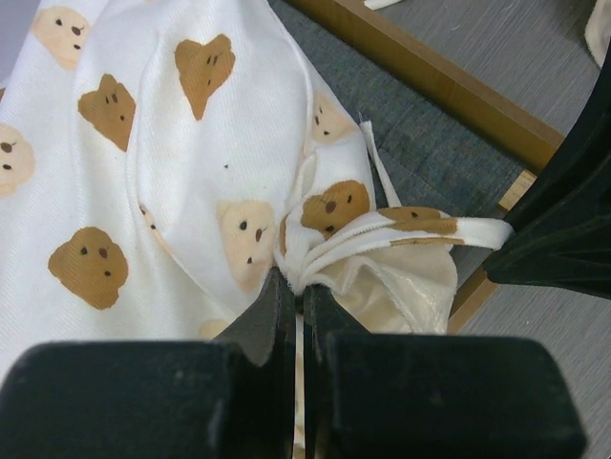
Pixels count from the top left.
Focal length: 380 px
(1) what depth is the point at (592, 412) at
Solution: Estimated at 0.300 m.
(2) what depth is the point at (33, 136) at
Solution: Estimated at 0.216 m.
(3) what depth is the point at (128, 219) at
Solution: Estimated at 0.212 m.
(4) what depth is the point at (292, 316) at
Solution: Estimated at 0.099 m.
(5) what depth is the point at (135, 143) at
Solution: Estimated at 0.212 m.
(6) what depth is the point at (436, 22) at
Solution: Estimated at 0.360 m.
